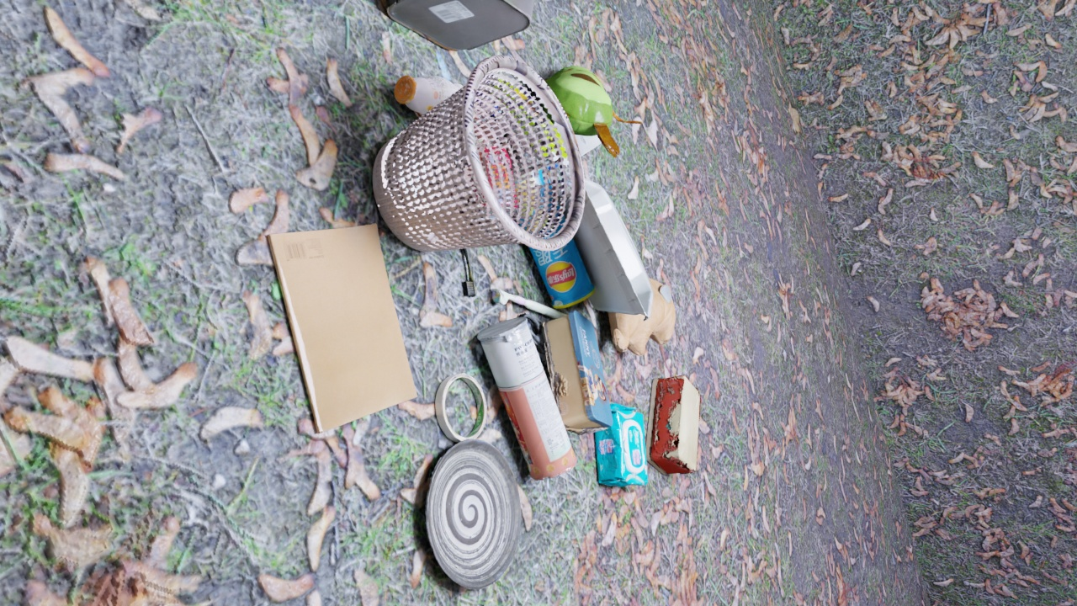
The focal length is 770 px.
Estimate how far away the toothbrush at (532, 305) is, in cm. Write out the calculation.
Edges: (490, 295), (565, 313)
True size parallel to the image plane ≈ 11.4 cm
Size in pixels = √((565 − 490)² + (313 − 295)²) = 77 px
Distance from the camera = focal length × true size ÷ size in pixels = 770 × 11.4 ÷ 77 = 114.0 cm
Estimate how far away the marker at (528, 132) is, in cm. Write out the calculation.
Edges: (481, 140), (565, 140)
True size parallel to the image plane ≈ 12.5 cm
Size in pixels = 565 − 481 = 84 px
Distance from the camera = focal length × true size ÷ size in pixels = 770 × 12.5 ÷ 84 = 114.6 cm
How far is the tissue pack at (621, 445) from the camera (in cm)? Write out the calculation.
Edges: (617, 403), (623, 486)
True size parallel to the image plane ≈ 13.5 cm
Size in pixels = √((623 − 617)² + (486 − 403)²) = 83 px
Distance from the camera = focal length × true size ÷ size in pixels = 770 × 13.5 ÷ 83 = 125.2 cm
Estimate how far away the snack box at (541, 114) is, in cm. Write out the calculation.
Edges: (509, 81), (559, 156)
True size parallel to the image plane ≈ 13.5 cm
Size in pixels = √((559 − 509)² + (156 − 81)²) = 90 px
Distance from the camera = focal length × true size ÷ size in pixels = 770 × 13.5 ÷ 90 = 115.5 cm
